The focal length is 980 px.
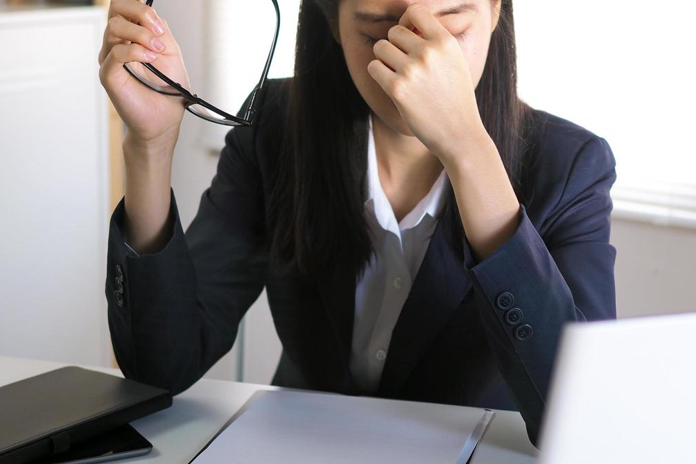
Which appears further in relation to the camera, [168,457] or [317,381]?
[317,381]

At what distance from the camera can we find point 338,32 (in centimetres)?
131

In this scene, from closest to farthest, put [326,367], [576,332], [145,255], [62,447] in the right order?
[576,332] < [62,447] < [145,255] < [326,367]

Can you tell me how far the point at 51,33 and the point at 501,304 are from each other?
6.18ft

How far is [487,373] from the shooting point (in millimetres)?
1322

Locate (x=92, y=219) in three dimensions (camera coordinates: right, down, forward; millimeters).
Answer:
(-712, -36, 2780)

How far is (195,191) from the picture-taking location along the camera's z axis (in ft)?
10.1

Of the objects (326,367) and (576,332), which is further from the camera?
(326,367)

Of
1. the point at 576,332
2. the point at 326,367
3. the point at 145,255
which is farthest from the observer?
the point at 326,367

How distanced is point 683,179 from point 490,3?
1.23 m

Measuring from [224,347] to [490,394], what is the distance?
0.37m

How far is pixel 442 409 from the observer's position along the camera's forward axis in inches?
45.0

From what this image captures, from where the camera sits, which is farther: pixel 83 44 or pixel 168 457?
pixel 83 44

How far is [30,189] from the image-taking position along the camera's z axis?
2.59 metres

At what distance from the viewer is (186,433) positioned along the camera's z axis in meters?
1.12

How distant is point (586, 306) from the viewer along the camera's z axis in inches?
47.3

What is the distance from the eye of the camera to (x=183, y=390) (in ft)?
4.06

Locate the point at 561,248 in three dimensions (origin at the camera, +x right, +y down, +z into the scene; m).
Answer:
(0.28, 0.02, 1.26)

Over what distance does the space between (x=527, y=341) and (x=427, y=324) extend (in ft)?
0.84

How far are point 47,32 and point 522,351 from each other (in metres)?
1.90

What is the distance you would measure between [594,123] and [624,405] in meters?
1.94

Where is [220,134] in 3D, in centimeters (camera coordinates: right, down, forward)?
(-39, -29, 297)

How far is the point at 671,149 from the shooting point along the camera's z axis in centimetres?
230
